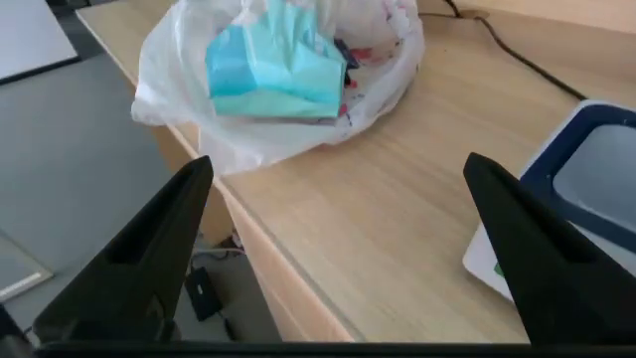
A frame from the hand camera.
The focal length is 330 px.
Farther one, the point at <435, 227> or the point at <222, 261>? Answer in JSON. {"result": "point at <222, 261>"}
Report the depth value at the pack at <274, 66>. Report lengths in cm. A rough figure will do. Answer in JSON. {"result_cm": 23}
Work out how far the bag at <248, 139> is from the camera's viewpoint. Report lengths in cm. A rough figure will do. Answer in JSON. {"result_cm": 23}
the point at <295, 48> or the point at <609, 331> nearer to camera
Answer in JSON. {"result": "point at <609, 331>"}
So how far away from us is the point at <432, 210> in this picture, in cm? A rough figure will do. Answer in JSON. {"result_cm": 23}
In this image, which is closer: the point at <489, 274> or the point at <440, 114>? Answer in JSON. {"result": "point at <489, 274>"}
